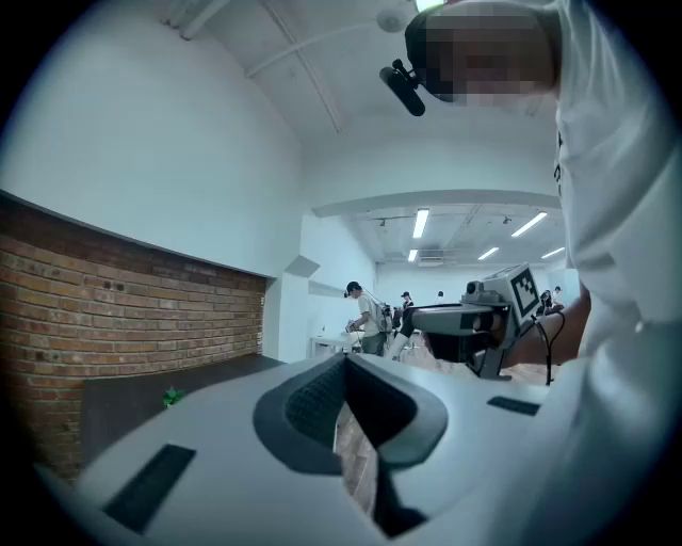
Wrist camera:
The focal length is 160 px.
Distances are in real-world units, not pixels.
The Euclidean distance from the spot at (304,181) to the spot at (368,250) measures 3.40 meters.
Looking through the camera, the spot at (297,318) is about 1.50 meters away.
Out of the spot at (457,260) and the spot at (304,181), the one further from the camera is the spot at (457,260).
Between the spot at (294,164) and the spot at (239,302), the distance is 1.52 meters.
